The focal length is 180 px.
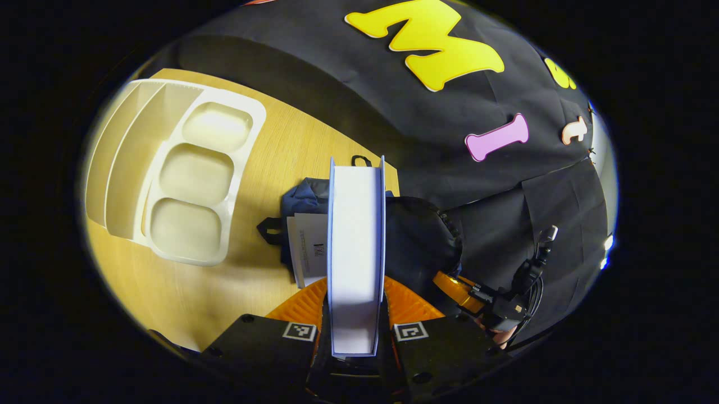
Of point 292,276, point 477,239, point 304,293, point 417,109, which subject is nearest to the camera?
point 304,293

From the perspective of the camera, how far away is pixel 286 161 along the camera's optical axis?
0.390 meters

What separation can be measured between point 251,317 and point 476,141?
0.708 metres

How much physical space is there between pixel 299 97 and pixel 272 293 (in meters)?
0.552

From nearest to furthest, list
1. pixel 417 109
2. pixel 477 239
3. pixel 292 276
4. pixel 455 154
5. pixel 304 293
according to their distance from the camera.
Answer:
pixel 304 293 < pixel 292 276 < pixel 417 109 < pixel 455 154 < pixel 477 239

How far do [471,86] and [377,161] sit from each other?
47.5 centimetres

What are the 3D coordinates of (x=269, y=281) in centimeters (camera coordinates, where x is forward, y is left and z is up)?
(29.1, 17.8, -17.6)

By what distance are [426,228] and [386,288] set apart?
0.554ft

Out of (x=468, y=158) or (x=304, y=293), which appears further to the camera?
(x=468, y=158)

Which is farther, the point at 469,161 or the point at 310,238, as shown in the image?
the point at 469,161

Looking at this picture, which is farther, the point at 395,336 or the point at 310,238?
the point at 310,238

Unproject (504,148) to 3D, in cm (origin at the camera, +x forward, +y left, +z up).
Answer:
(48.3, -56.3, 24.2)

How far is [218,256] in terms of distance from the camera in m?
0.154

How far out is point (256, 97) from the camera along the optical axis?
0.346 metres

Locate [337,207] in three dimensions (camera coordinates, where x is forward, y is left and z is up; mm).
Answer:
(119, 14, -2)

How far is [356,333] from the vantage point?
0.102 m

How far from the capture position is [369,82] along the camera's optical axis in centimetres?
34.1

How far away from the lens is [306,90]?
14.40 inches

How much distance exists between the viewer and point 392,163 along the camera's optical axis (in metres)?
0.727

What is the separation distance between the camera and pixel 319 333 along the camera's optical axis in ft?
0.218

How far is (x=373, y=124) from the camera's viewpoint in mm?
499

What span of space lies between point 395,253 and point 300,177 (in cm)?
29.1

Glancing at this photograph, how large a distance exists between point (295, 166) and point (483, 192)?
89.0cm
